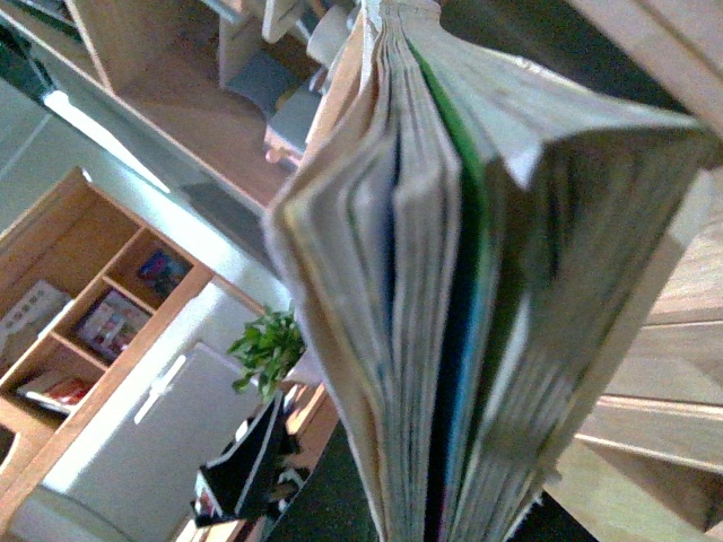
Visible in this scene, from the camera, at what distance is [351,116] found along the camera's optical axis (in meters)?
0.075

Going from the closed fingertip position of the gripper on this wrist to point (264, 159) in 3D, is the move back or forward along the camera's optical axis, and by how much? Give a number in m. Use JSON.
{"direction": "forward", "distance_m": 0.668}

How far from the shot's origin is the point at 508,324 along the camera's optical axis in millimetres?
64

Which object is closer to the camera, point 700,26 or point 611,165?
point 611,165

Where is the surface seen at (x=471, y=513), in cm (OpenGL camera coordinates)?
(1.6, -3.4, -6.3)

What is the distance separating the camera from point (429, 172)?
6.1 cm

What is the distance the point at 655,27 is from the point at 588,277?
210mm

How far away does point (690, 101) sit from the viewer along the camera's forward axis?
0.722 feet

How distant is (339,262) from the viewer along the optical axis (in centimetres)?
6.1

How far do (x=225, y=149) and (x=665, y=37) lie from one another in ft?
2.224

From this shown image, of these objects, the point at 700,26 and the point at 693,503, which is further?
the point at 693,503

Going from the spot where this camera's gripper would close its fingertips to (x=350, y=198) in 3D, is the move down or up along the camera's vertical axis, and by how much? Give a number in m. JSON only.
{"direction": "up", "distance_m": 0.033}

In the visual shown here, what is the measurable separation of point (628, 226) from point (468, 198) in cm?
2.7

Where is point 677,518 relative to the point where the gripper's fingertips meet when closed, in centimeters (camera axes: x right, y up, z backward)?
(61.2, -45.5, -77.7)

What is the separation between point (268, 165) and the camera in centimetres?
76.8

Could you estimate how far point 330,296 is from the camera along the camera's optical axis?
62 millimetres

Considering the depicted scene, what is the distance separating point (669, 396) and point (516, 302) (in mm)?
556

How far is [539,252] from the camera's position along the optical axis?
6.3cm

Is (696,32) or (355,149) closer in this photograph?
(355,149)

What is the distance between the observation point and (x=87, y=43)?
0.630m

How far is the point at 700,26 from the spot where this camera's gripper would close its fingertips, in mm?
218

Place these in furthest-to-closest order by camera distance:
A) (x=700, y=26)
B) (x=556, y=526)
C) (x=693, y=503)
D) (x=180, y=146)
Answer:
(x=693, y=503), (x=180, y=146), (x=700, y=26), (x=556, y=526)

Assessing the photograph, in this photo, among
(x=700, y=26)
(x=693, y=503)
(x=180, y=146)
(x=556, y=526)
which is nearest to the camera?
(x=556, y=526)

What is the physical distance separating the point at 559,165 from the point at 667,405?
58.7 cm

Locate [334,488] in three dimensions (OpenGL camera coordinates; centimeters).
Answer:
(-0.4, -3.0, -6.3)

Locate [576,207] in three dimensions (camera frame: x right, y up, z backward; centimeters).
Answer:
(3.1, 1.0, -6.4)
